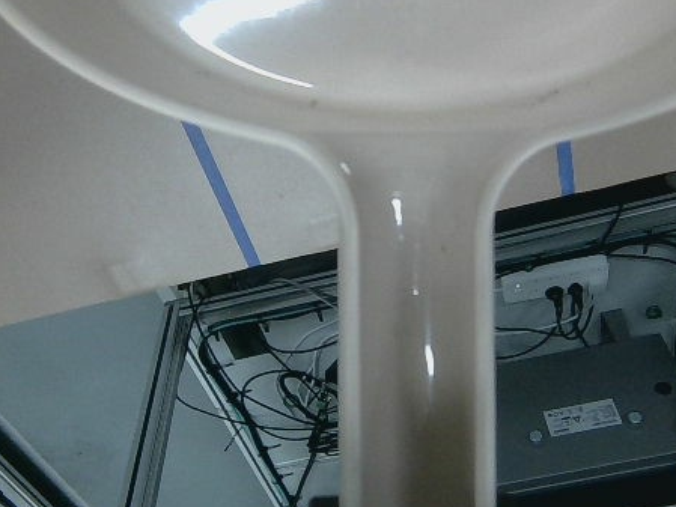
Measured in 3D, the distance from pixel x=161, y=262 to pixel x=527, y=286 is 1014 millimeters.
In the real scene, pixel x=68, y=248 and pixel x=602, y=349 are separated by 1175 millimeters, point to point.
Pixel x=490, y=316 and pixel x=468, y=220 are 20 millimeters apart.
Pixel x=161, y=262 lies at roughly 517 millimeters from the camera.
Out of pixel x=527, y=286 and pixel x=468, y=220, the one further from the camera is pixel x=527, y=286.
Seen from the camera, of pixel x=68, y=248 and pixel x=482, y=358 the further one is pixel x=68, y=248.
